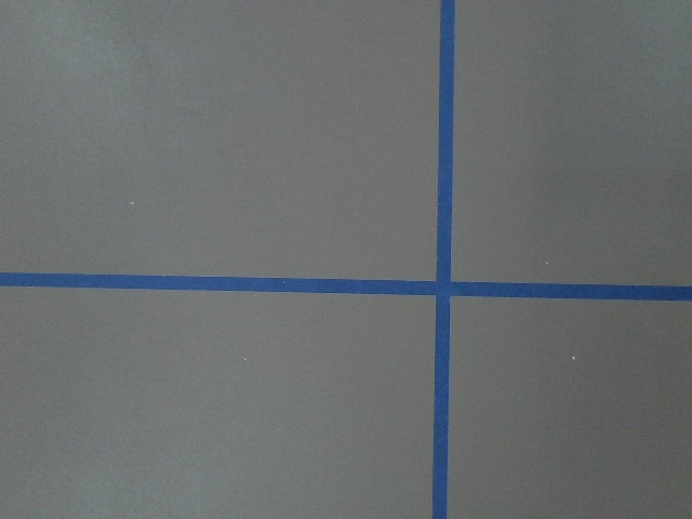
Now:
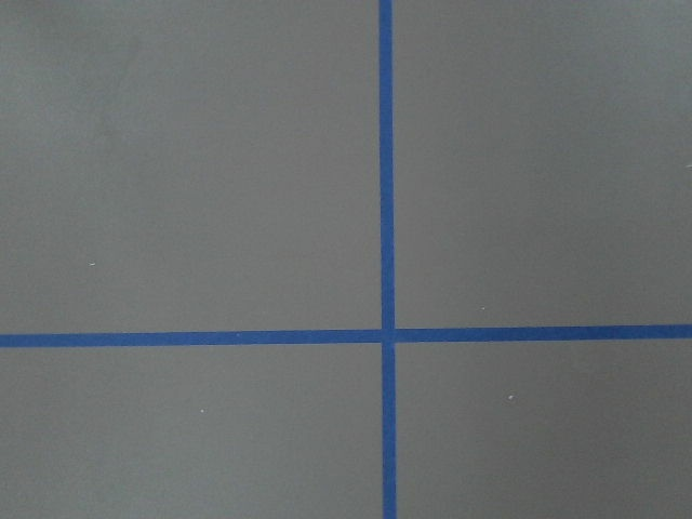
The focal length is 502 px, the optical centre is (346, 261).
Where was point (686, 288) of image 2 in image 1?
out of view
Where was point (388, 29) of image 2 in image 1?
out of view
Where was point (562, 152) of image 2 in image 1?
out of view
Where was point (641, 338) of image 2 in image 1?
out of view
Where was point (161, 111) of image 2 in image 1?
out of view
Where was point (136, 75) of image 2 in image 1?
out of view
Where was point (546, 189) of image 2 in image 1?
out of view
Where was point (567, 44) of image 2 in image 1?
out of view
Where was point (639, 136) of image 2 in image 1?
out of view
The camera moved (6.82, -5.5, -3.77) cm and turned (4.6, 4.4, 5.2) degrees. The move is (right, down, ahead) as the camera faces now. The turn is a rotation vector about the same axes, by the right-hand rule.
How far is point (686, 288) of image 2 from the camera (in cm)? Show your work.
In image 1: out of view, so can't triangulate
Depth ≈ 40.1 cm
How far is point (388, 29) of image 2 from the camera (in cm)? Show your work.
In image 1: out of view, so can't triangulate
Depth ≈ 40.9 cm
